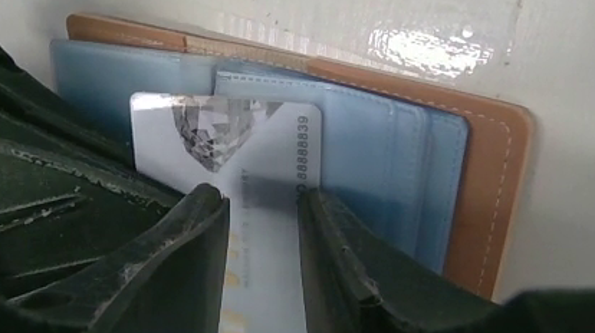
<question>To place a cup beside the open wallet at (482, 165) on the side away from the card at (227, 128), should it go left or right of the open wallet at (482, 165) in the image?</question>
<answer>right</answer>
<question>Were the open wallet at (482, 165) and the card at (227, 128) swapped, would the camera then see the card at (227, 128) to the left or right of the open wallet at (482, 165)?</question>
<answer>right</answer>
